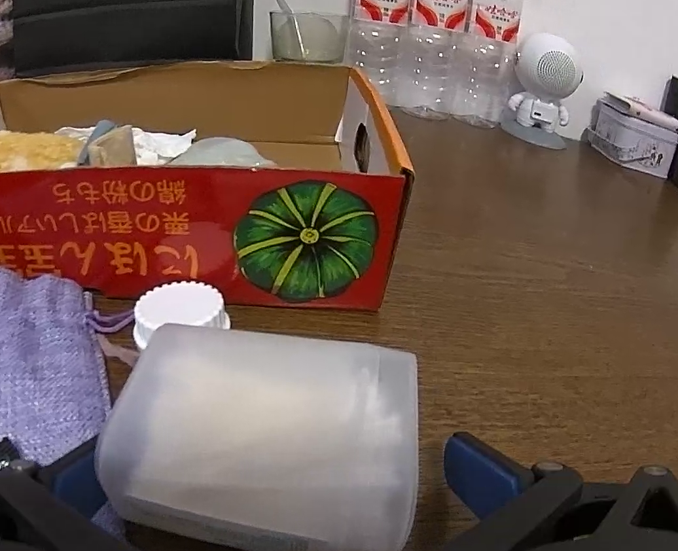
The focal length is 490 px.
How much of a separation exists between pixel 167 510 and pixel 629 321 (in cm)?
26.5

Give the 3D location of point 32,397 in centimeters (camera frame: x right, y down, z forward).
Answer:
(-11.0, 4.2, 14.6)

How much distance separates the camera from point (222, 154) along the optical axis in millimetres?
238

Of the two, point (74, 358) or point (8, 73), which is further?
point (8, 73)

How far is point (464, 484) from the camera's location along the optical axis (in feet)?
0.392

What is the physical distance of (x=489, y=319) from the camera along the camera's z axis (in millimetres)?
238

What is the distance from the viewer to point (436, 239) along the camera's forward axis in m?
0.299

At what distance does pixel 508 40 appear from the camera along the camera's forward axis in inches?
18.92

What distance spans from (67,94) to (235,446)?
1.255 ft

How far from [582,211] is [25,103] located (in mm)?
501

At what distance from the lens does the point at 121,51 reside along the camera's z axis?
42.8 cm

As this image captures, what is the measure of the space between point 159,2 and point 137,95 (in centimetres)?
12.1

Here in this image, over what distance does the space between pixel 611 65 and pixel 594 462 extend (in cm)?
58.2

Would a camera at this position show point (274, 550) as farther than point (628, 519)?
Yes

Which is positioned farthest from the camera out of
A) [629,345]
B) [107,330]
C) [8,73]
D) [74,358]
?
[8,73]

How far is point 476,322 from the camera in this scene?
0.235m

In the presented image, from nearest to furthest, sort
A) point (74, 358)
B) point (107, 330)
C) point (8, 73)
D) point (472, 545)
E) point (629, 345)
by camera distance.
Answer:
point (472, 545)
point (74, 358)
point (107, 330)
point (629, 345)
point (8, 73)

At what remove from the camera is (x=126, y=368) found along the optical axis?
0.182m

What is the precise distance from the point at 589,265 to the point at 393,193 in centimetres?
18.8

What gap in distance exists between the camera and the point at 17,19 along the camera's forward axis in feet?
1.276

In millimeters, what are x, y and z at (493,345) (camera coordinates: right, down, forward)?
(74, 32, 222)

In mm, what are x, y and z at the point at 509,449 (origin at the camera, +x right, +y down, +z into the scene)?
(67, 65, 171)

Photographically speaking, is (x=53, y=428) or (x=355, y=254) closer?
(x=53, y=428)
